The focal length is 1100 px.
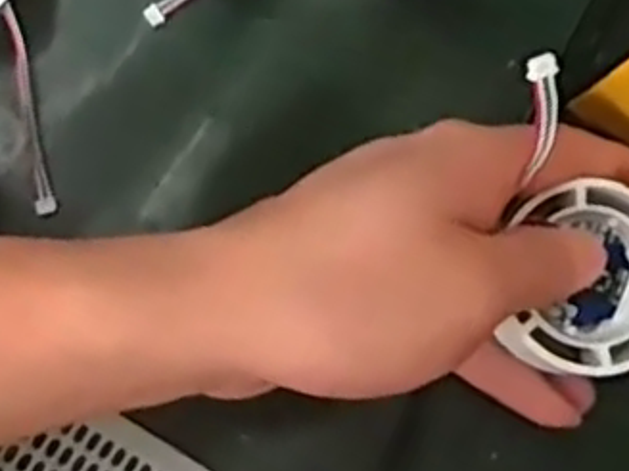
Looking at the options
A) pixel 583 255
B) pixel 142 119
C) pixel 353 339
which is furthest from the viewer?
pixel 142 119

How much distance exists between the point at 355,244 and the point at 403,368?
0.103 ft

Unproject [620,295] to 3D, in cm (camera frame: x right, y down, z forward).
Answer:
(8.5, 1.7, 31.9)

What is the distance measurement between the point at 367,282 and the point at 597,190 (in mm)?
93

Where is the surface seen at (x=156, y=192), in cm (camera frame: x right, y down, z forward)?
(-5.0, -1.4, 34.5)

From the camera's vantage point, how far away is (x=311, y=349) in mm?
255

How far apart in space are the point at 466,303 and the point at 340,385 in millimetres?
36

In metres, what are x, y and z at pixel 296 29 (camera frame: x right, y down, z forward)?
(-0.006, -0.067, 0.357)

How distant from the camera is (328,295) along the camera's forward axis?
10.06 inches

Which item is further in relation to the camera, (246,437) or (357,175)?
(246,437)

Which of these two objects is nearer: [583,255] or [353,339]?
[353,339]

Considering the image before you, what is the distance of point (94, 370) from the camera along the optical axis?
26.0cm

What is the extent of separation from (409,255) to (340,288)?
18mm

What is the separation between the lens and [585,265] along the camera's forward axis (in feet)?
1.006

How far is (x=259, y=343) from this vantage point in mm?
256

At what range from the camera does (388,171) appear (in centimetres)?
27.1

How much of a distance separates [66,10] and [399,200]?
144mm

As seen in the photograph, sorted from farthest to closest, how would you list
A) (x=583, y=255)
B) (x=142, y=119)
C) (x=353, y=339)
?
(x=142, y=119), (x=583, y=255), (x=353, y=339)

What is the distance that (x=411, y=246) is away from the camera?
260 mm

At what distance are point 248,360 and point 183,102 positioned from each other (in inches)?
4.77

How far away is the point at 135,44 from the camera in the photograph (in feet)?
1.136

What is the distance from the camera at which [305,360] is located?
256 mm
